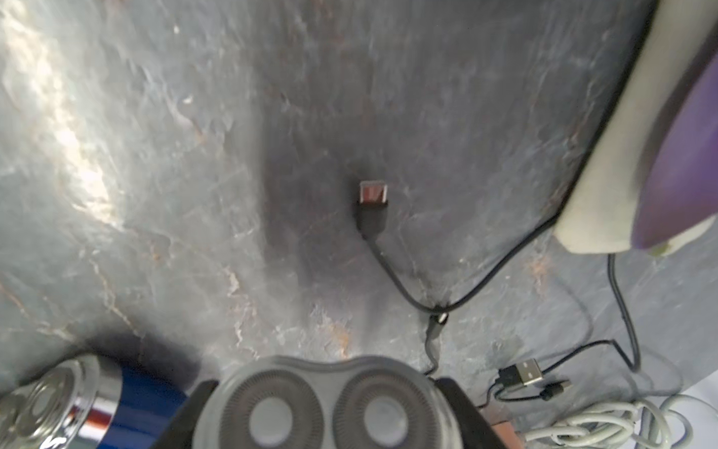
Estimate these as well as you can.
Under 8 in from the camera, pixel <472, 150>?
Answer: Yes.
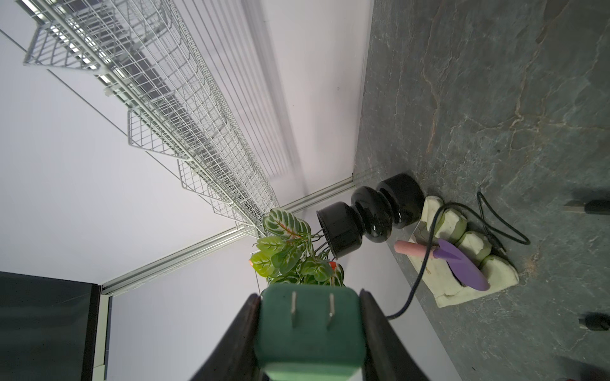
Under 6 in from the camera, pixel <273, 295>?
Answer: Yes.
